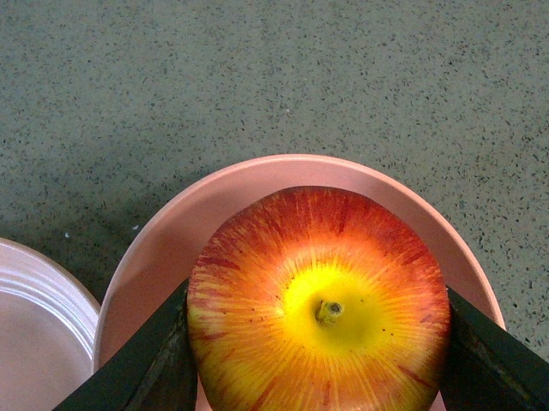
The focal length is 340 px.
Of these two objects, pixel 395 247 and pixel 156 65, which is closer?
pixel 395 247

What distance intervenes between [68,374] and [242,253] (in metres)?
0.117

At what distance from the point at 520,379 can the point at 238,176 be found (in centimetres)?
9.4

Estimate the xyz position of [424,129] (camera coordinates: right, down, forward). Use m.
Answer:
(0.091, -0.049, 0.206)

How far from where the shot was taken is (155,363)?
0.212 ft

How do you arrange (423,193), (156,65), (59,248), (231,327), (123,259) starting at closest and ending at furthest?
(231,327) < (123,259) < (59,248) < (423,193) < (156,65)

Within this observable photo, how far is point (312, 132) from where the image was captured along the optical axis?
7.97 inches

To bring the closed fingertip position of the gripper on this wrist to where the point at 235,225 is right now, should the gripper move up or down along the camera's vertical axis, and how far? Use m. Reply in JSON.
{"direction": "up", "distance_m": 0.018}

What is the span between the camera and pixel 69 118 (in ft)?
0.655

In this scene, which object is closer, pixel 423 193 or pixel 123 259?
pixel 123 259

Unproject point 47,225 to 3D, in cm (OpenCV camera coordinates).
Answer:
(-11.6, 0.8, 17.4)

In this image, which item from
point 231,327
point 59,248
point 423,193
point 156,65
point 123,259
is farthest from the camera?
point 156,65

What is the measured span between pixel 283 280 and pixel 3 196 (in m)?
0.180

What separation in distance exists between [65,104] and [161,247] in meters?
0.144

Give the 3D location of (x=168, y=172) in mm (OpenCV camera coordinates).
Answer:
(-58, -21, 189)

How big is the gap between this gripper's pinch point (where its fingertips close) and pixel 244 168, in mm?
47

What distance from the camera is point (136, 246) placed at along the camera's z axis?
11.1 centimetres

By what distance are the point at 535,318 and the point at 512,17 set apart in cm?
21.3

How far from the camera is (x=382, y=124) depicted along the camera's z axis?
0.206m

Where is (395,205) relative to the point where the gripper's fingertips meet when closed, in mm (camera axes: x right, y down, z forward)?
(36, -23, 25)

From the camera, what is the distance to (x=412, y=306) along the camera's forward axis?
7.5cm

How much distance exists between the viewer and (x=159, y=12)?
23.6 cm

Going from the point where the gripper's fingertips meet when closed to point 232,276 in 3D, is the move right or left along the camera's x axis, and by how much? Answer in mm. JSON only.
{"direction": "left", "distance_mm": 18}

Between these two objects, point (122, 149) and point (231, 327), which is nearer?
point (231, 327)

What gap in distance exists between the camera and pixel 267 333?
7.3 cm

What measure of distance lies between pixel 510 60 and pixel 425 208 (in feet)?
0.602

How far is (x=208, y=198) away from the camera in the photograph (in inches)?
4.80
